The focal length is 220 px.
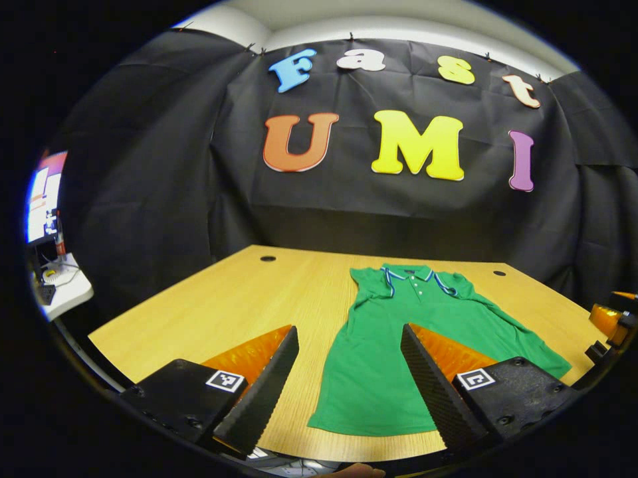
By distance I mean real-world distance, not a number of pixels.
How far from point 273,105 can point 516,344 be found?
118.0 centimetres

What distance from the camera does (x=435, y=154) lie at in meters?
0.623

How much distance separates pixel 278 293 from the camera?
0.455m

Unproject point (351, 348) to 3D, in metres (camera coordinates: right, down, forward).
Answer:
(0.044, 0.187, 0.278)

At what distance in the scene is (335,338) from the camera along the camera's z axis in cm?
30.0

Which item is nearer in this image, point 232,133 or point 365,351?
point 365,351

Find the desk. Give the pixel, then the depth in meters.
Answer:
(227, 299), 0.413 meters

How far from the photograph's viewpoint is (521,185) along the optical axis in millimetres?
522

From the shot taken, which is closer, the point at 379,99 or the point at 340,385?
the point at 340,385

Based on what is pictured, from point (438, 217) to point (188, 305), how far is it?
794 mm

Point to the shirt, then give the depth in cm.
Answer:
(377,354), 25.9 cm

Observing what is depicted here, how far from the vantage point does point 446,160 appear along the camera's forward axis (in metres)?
0.617

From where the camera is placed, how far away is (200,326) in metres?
0.305

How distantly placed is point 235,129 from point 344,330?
0.919 metres

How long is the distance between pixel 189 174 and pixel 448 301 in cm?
99.7

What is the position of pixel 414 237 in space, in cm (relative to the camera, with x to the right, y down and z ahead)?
(33.8, -0.8, 70.2)

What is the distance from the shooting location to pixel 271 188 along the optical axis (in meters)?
0.787

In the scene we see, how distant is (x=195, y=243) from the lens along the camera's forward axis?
796 millimetres
